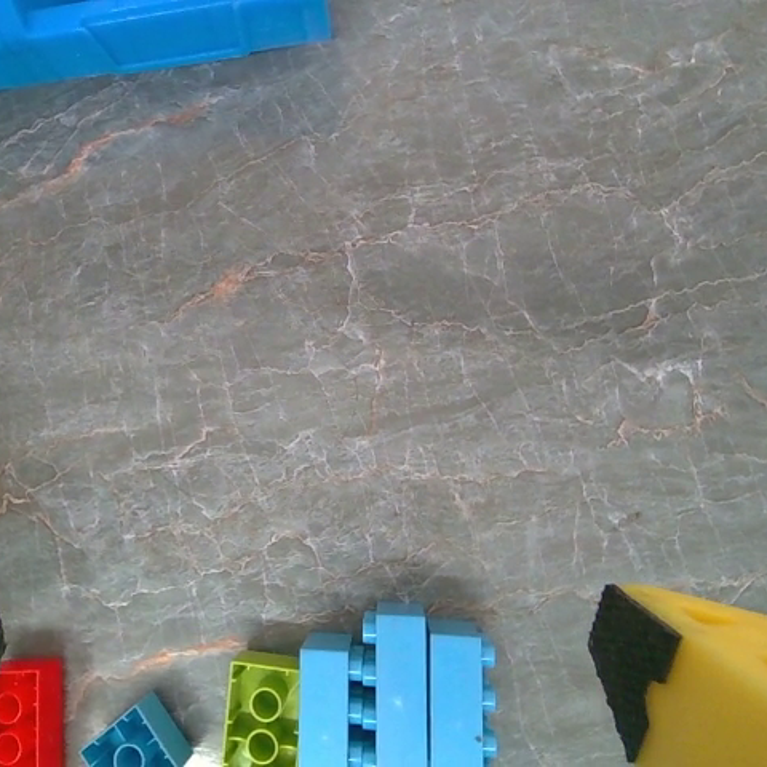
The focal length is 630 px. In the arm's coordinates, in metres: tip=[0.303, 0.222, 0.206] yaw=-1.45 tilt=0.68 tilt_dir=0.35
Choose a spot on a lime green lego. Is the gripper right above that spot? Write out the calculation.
Lime green lego: at (262, 710)
Spot straight below the gripper: (372, 543)
Gap right in the image ≈ -0.045 m
Gap up in the image ≈ -0.066 m
Image right, in the arm's axes = (cos(yaw), sin(yaw)) = (cos(-1.45), sin(-1.45)) = (0.121, -0.993)
Image up, in the arm's axes = (-sin(yaw), cos(yaw)) = (0.993, 0.121)
Move = gap right * image right + gap up * image up = -0.045 * (0.121, -0.993) + (-0.066) * (0.993, 0.121) = (-0.071, 0.037) m
Target = tip + move = (0.303, 0.222) + (-0.071, 0.037) = (0.232, 0.259) m
Distance to move = sqrt((-0.071)^2 + 0.037^2) = 0.080 m
Lined up (within 0.02 m)? 0.080 >= 0.02, so no
